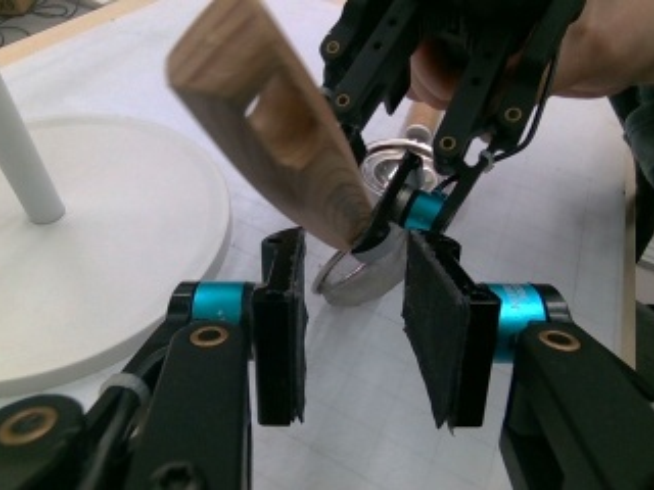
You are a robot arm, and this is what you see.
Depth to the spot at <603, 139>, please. The spot at <603, 139> sits about 15.3 in away.
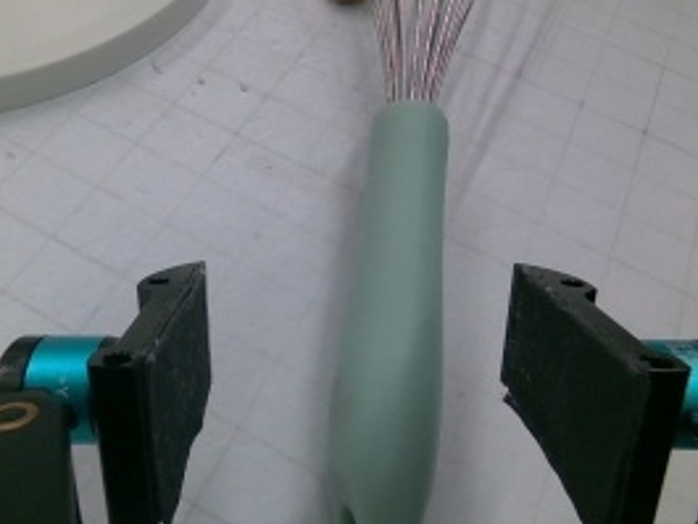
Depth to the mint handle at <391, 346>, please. The mint handle at <391, 346> sits about 5.0 in away.
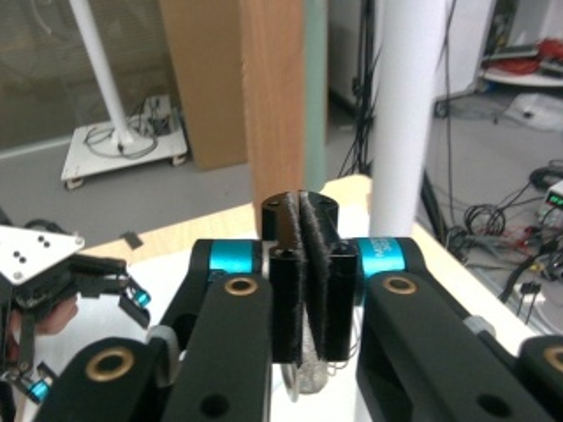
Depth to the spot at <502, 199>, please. The spot at <502, 199> sits about 67.2 in away.
